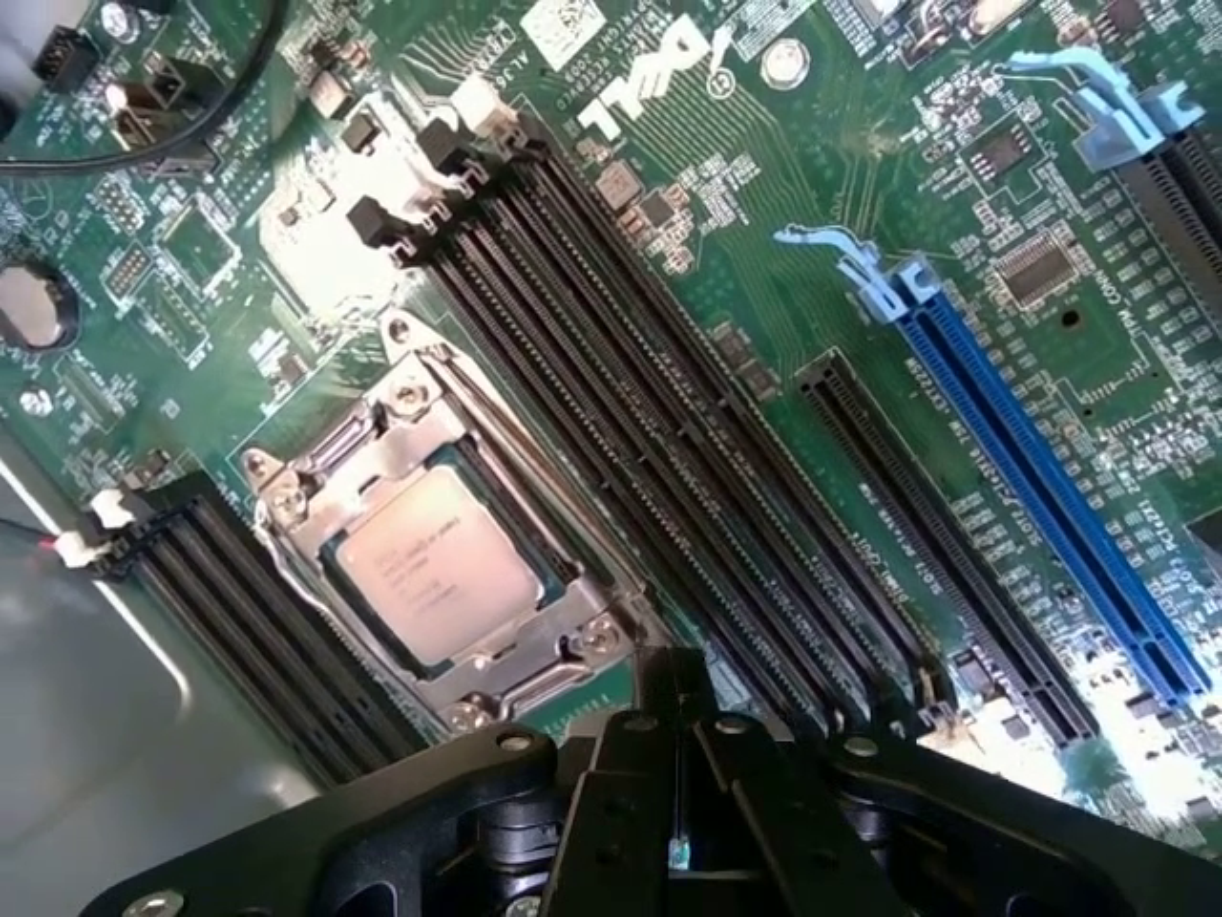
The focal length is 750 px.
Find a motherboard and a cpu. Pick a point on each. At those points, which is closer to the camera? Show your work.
Motherboard: at (766, 289), depth ≈ 14.5 cm
Cpu: at (434, 558), depth ≈ 17.5 cm
Compare the depths: 14.5 < 17.5
Closer: motherboard
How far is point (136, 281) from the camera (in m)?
0.183
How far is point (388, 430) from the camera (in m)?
0.171
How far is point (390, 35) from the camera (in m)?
0.148
